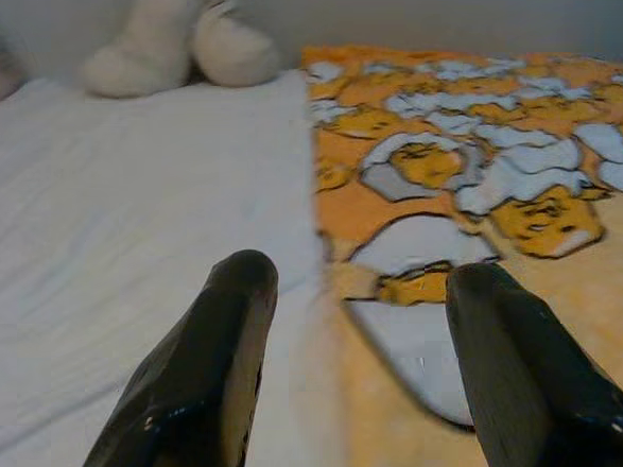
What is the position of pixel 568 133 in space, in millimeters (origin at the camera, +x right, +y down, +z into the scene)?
(382, -149, 633)

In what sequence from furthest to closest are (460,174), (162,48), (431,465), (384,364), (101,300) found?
(162,48), (460,174), (101,300), (384,364), (431,465)

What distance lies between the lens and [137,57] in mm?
1016

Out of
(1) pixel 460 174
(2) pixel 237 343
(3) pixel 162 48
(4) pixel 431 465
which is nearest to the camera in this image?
(2) pixel 237 343

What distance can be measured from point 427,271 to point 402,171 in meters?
0.213

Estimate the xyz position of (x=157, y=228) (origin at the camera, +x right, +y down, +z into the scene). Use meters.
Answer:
(-0.176, -0.005, 0.505)

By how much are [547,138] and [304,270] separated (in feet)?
1.444

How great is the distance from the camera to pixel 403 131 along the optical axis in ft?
2.244

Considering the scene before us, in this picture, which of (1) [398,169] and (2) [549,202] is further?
(1) [398,169]

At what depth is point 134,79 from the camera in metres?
1.007

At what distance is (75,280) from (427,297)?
1.092 ft

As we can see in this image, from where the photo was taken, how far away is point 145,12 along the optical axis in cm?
100.5

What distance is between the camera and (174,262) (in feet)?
1.462

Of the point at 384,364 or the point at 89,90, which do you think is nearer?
the point at 384,364

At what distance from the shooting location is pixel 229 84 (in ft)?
3.388

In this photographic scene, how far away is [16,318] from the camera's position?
1.268 feet

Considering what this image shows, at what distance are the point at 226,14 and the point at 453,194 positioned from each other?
0.795 meters

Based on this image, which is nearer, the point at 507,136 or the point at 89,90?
the point at 507,136

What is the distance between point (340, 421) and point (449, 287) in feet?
0.674

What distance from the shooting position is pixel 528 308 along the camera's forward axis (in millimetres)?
74

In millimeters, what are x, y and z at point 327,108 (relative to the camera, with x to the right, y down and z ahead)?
(31, -237, 830)

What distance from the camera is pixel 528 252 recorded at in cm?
38.6

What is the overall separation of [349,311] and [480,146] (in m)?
0.374
